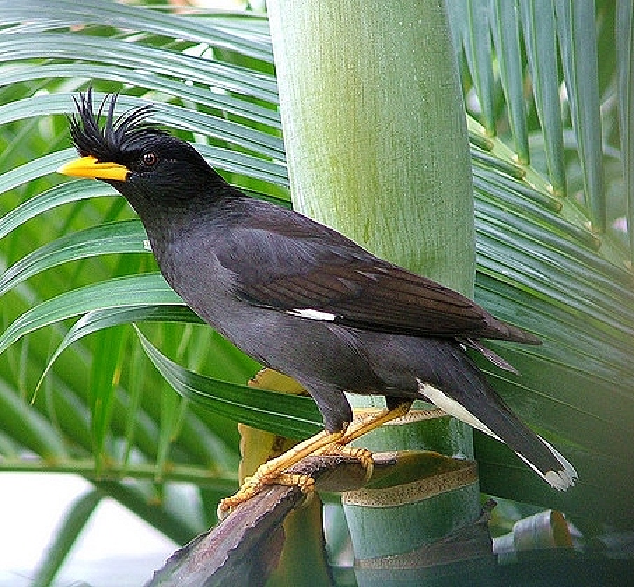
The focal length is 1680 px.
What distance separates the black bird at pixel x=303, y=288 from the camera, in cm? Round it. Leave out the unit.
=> 68
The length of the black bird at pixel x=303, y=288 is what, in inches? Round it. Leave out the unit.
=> 10
